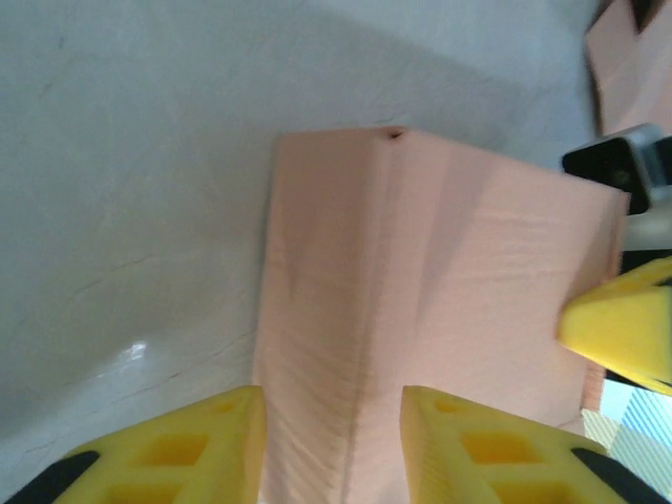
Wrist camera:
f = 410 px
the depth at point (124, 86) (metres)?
around 0.080 m
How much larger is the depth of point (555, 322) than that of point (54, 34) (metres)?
around 0.088 m
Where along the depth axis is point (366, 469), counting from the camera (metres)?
around 0.105 m
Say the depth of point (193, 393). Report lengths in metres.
around 0.114 m
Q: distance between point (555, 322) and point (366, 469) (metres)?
around 0.099 m
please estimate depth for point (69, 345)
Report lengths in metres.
around 0.087 m
